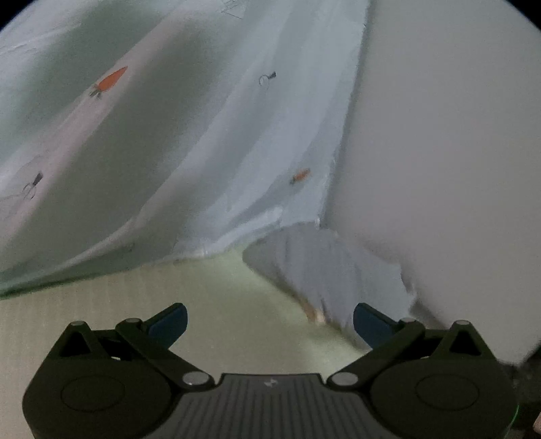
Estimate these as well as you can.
extra depth of the spot at (440, 191) over the spot at (200, 29):
17.2 centimeters
the spot at (194, 326) camera distance:
40.5 centimeters
the spot at (65, 298) z distance from camera:
35.1 centimeters
the spot at (332, 184) or the spot at (182, 212) farther away:
The spot at (332, 184)
